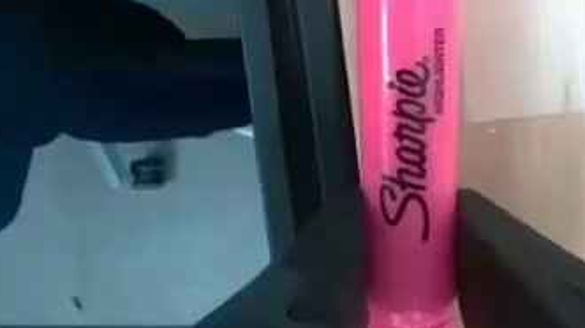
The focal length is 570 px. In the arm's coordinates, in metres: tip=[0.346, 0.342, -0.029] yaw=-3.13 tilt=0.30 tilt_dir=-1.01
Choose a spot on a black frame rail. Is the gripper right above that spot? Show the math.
Black frame rail: pixel (275, 18)
Where the gripper would land: (411, 206)
Gap right in the picture ≈ -0.025 m
Gap up in the picture ≈ 0.035 m
Picture right, in the arm's axes = (cos(yaw), sin(yaw)) = (cos(-3.13), sin(-3.13)) = (-1.000, -0.012)
Picture up, in the arm's axes = (-sin(yaw), cos(yaw)) = (0.012, -1.000)
Move = gap right * picture right + gap up * picture up = -0.025 * (-1.000, -0.012) + 0.035 * (0.012, -1.000) = (0.025, -0.035) m
Target = tip + move = (0.346, 0.342) + (0.025, -0.035) = (0.371, 0.307) m
Distance to move = sqrt(0.025^2 + (-0.035)^2) = 0.043 m
Lined up (within 0.02 m)? 0.043 >= 0.02, so no
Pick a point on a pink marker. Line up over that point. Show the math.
Pink marker: pixel (406, 53)
Where the gripper would land: (411, 206)
Gap right in the picture ≈ 0.001 m
Gap up in the picture ≈ 0.029 m
Picture right, in the arm's axes = (cos(yaw), sin(yaw)) = (cos(-3.13), sin(-3.13)) = (-1.000, -0.012)
Picture up, in the arm's axes = (-sin(yaw), cos(yaw)) = (0.012, -1.000)
Move = gap right * picture right + gap up * picture up = 0.001 * (-1.000, -0.012) + 0.029 * (0.012, -1.000) = (-0.001, -0.029) m
Target = tip + move = (0.346, 0.342) + (-0.001, -0.029) = (0.345, 0.313) m
Distance to move = sqrt((-0.001)^2 + (-0.029)^2) = 0.029 m
Already lined up (within 0.02 m)? 0.029 >= 0.02, so no
